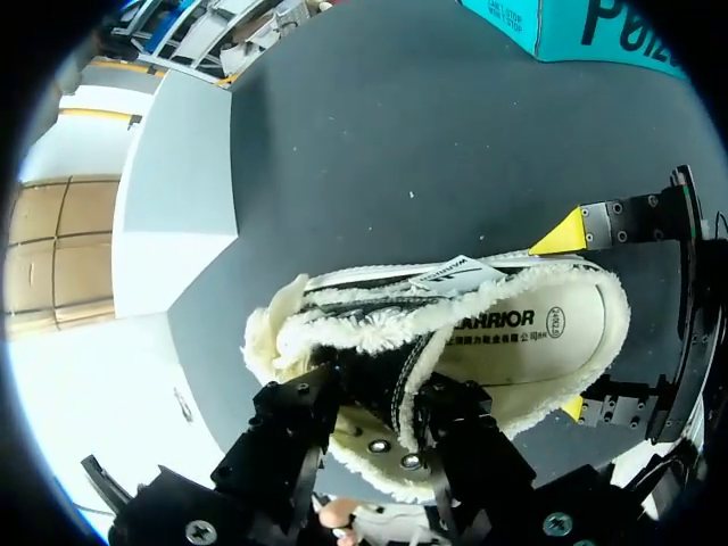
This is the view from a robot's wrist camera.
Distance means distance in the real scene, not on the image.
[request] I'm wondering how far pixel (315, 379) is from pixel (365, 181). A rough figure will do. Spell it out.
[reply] fourteen centimetres
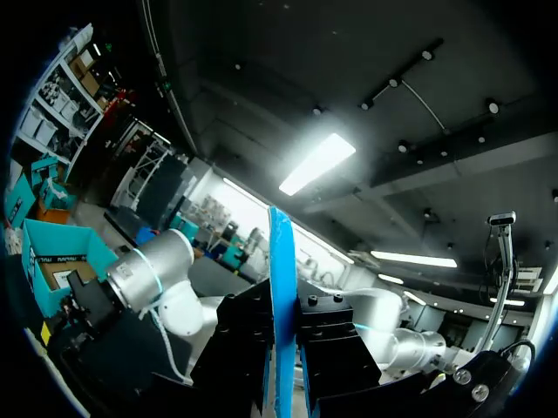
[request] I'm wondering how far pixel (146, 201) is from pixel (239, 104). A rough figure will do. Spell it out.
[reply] two hundred twenty-nine centimetres
